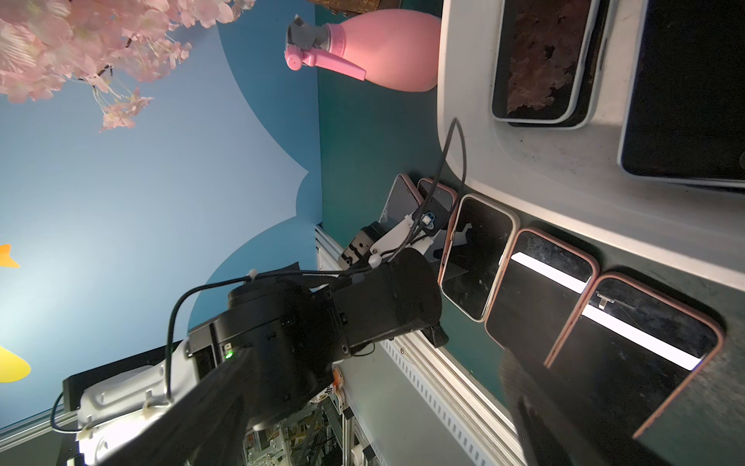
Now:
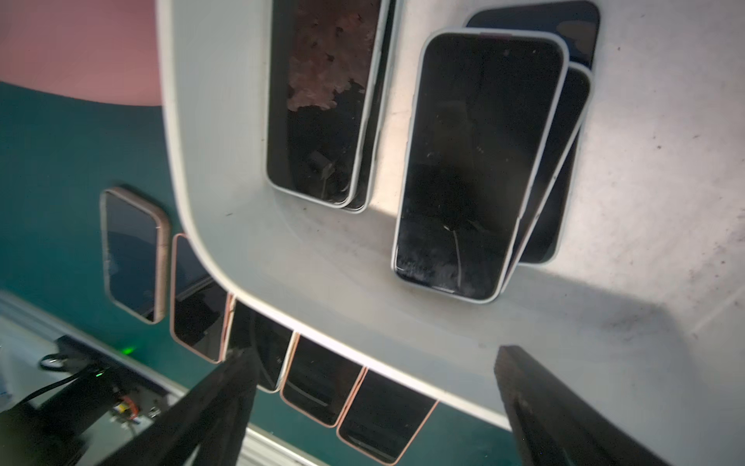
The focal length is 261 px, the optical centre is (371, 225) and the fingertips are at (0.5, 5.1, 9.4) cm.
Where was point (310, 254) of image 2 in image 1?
[526, 168]
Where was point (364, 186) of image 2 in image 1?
[586, 99]
